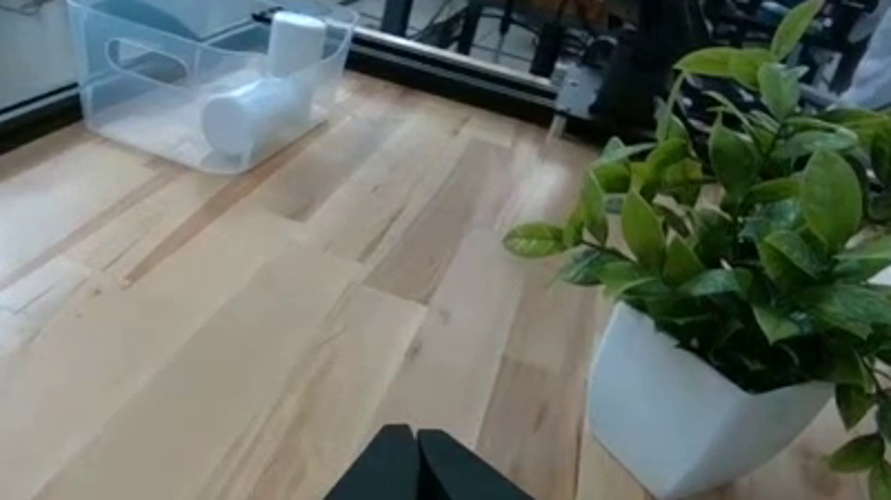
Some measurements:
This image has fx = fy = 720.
Along the approach direction, how far is the plant past the fingertips? Round it. Use a full sentence.

The plant lies ahead of the gripper tips, along the gripper axis, by 13 cm.

how far left-right is the plant relative to the hand
Round it. Use a full sentence.

Seen from the wrist camera, the plant is offset from the fingertips by 11 cm to the right.

